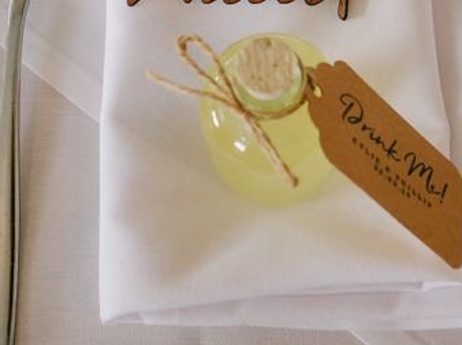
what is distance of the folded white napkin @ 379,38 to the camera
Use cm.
around 48.0 centimeters

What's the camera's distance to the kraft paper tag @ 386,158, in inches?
around 16.8 inches

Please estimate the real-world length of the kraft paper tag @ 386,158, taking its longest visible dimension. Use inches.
around 3.0 inches

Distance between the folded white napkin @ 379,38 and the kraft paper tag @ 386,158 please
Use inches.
around 2.5 inches

